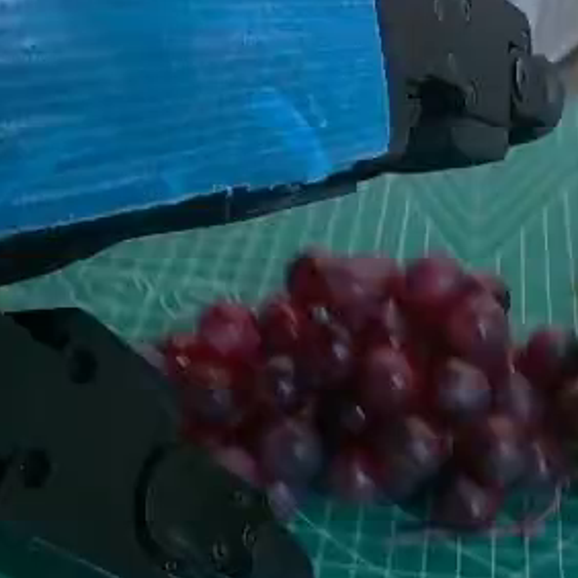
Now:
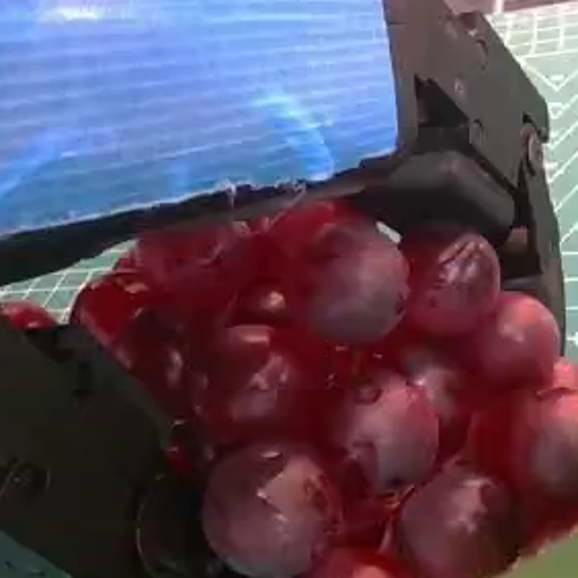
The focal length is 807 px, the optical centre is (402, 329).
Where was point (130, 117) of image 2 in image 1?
moved
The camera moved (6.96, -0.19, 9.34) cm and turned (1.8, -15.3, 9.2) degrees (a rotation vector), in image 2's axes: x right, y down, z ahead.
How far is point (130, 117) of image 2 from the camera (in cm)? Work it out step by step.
Match in image 1: it moved, so can't triangulate
Depth ≈ 6.1 cm
